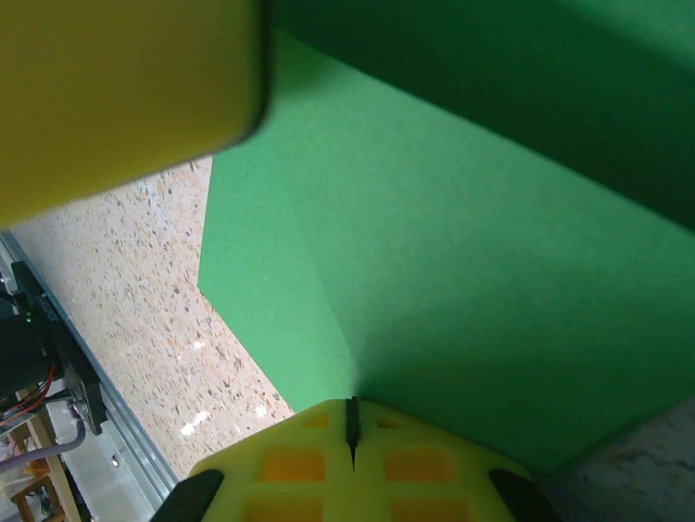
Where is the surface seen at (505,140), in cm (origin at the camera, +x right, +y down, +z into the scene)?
(2.0, -1.6, 5.5)

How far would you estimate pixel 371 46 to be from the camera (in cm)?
6.4

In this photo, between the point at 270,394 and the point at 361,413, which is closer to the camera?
the point at 361,413

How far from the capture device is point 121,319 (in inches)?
8.52

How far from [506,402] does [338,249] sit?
40 millimetres

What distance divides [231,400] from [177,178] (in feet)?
0.245

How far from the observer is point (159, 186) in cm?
13.5

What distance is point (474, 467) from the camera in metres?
0.062

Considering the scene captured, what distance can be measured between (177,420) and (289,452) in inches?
5.97

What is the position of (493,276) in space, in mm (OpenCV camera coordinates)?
(21, 2, 61)

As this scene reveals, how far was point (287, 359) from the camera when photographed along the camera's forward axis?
10.8 centimetres

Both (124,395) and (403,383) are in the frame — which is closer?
(403,383)

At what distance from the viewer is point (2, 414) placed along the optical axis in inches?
13.35

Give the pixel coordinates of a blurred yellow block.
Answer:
(121,98)

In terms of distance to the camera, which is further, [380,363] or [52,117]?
[380,363]

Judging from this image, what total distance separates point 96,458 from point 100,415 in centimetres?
13.2

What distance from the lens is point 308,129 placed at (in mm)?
79

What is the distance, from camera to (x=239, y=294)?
0.382ft
